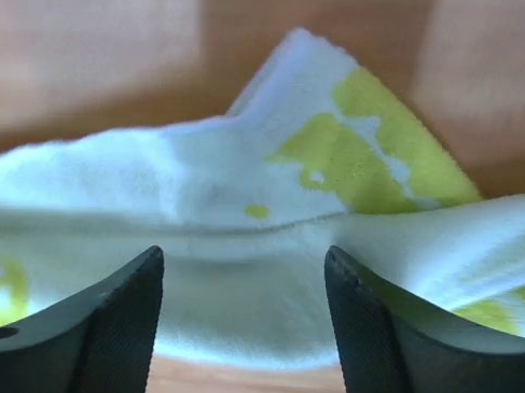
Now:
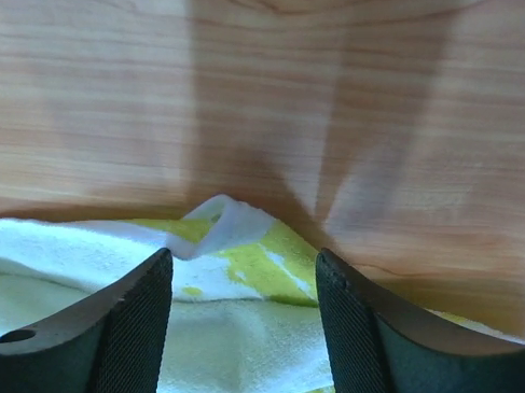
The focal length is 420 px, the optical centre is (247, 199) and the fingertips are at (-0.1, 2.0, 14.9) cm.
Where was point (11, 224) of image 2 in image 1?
[27, 154]
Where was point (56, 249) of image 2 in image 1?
[85, 179]
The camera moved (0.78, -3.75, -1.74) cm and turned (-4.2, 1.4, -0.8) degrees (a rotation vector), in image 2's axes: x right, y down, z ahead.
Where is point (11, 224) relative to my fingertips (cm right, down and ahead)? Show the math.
In image 1: (27, 154)
Lens distortion: small
Without the rotation = (27, 154) rotated by (4.2, -1.4, 0.8) degrees = (12, 119)
Disparity in y = 119 - 224 = -105 px
Pixels from centre = 119 - 199 = -80 px
Depth = (focal length * move down - pixels from centre * move ahead) / disparity = (420 * (-3.75) - (-80) * (-1.74)) / (-105) = (-1575 - 139.2) / (-105) = -1714.2 / (-105) = 16.3 cm
Right of the camera ~ -9.3 cm
Down from the camera ~ 1.0 cm
From the fingertips = (right, down, depth) - fingertips = (-9.3, 1.0, 16.3) - (-0.1, 2.0, 14.9) = (-9.2, -1.0, 1.4) cm
Would closing now pinch that exact spot? no
